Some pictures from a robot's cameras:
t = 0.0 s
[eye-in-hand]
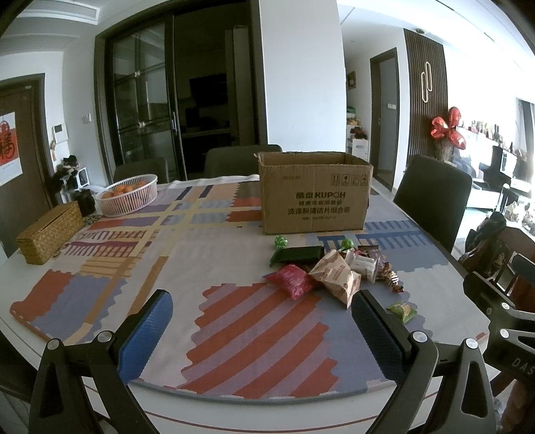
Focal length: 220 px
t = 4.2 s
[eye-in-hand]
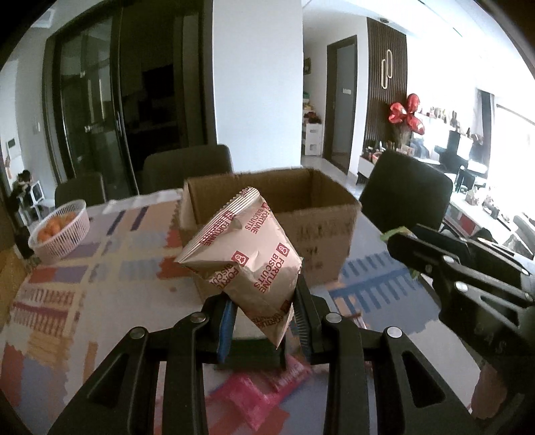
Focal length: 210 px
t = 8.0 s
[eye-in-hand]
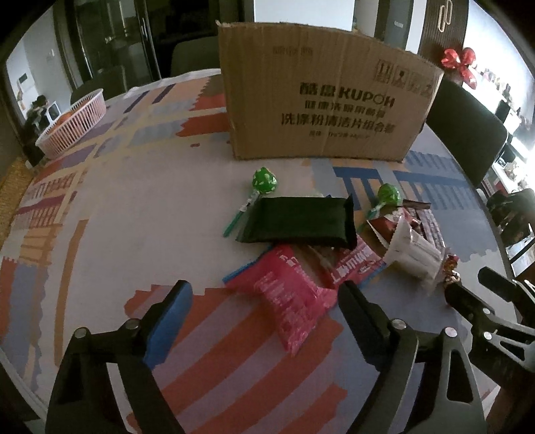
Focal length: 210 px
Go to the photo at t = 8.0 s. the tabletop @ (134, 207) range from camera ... 19.9 cm
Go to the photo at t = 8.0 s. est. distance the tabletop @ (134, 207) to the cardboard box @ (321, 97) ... 22.8 cm
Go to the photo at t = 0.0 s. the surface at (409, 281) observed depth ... 30.8 cm
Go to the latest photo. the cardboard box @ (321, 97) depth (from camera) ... 15.8 cm
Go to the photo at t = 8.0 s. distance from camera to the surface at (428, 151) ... 25.8 cm
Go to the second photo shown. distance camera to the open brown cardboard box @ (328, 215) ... 24.0 cm
